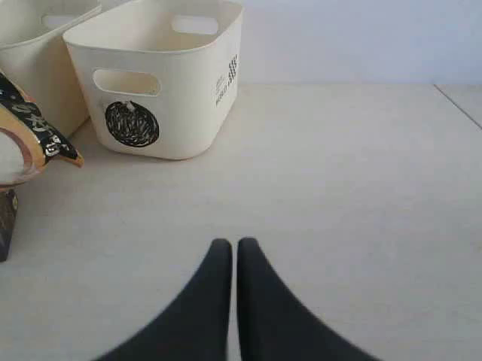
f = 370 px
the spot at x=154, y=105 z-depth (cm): 41.4
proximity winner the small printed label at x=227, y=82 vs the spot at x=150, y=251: spot at x=150, y=251
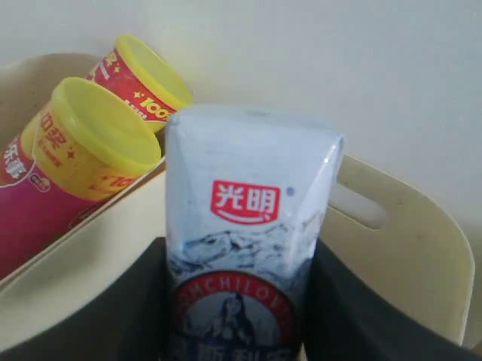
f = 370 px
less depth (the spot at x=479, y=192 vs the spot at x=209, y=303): spot at x=209, y=303
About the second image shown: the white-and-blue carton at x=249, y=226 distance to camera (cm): 9.0
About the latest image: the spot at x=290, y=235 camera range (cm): 9.1
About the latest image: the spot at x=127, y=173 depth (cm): 20.9
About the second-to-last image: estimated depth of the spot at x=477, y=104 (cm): 60.0
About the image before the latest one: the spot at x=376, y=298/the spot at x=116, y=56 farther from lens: spot at x=116, y=56
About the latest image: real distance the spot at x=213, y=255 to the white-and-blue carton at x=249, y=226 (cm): 1.1
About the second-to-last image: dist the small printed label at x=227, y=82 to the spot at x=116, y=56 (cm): 16.6
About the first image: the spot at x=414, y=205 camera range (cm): 40.3
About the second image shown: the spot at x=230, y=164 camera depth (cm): 8.9
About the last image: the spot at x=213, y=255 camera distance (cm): 9.0
